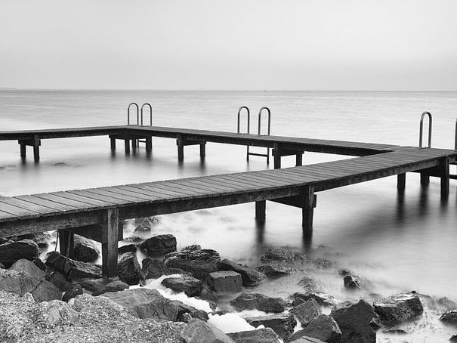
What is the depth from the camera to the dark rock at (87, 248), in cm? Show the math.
Opposite edges: (85, 237), (85, 262)
True size across the view ≈ 26.6 cm
Size in the image = 262 − 237 = 25 px
Focal length ≈ 580 px
Depth = focal length × true size ÷ size in the image = 580 × 26.6 ÷ 25 = 617.1 cm
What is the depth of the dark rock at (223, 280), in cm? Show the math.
Opposite edges: (207, 282), (242, 282)
True size across the view ≈ 32.8 cm
Size in the image = 242 − 207 = 35 px
Depth = focal length × true size ÷ size in the image = 580 × 32.8 ÷ 35 = 543.5 cm
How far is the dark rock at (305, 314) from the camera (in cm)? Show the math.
Opposite edges: (295, 319), (317, 301)
True size across the view ≈ 22.4 cm
Size in the image = √((317 − 295)² + (319 − 301)²) = 28 px
Depth = focal length × true size ÷ size in the image = 580 × 22.4 ÷ 28 = 464.0 cm
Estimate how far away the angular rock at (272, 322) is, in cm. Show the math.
Opposite edges: (245, 318), (288, 338)
True size across the view ≈ 36.5 cm
Size in the image = √((288 − 245)² + (338 − 318)²) = 47 px
Depth = focal length × true size ÷ size in the image = 580 × 36.5 ÷ 47 = 450.4 cm
